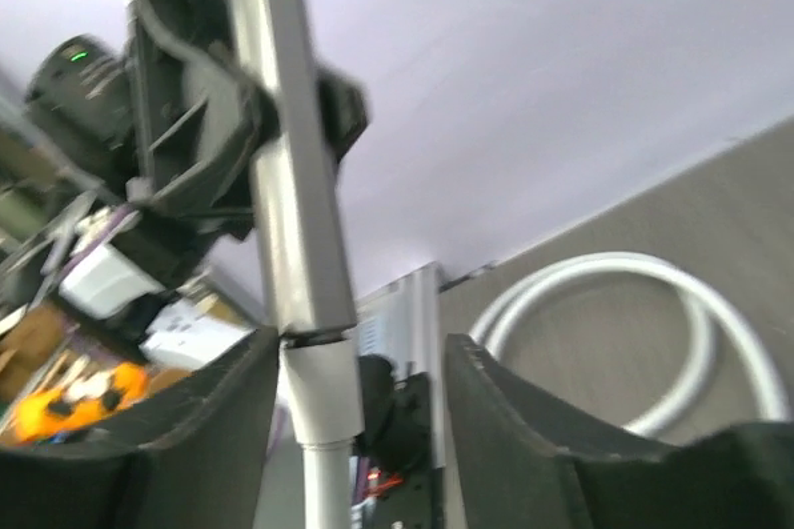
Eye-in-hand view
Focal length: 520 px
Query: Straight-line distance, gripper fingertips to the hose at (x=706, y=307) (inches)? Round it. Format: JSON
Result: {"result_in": 17}
